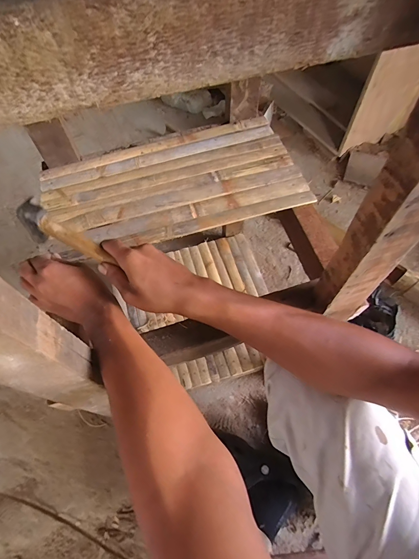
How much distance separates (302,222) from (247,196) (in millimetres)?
99

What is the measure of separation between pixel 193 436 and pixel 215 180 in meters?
0.41

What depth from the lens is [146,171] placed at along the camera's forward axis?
1.778ft

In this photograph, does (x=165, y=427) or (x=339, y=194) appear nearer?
(x=165, y=427)

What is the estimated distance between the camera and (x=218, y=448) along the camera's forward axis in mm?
241

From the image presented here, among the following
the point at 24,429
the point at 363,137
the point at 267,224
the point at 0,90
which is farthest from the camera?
the point at 363,137

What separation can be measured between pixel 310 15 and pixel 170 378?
28.3cm

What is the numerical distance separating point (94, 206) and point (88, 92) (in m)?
0.40

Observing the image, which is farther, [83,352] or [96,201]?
[96,201]

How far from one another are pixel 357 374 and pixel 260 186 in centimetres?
33.2

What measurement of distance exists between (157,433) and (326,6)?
0.903 feet

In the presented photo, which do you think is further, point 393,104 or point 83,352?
point 393,104

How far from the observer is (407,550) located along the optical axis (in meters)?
0.34

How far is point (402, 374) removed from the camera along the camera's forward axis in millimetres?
306

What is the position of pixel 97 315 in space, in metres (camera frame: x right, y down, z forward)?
(-0.134, 0.043, 0.364)

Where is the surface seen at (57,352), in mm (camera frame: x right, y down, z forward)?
(-131, 63, 259)

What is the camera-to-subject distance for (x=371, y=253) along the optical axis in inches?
11.19

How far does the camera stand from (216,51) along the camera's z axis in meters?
0.14

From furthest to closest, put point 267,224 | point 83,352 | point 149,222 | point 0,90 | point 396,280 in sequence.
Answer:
point 267,224 → point 396,280 → point 149,222 → point 83,352 → point 0,90

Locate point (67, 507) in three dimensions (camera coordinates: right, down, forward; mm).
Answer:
(-308, 493, 656)

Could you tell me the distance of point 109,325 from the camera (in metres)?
0.35

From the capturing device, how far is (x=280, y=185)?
0.51 meters

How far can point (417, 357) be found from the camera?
0.31 meters
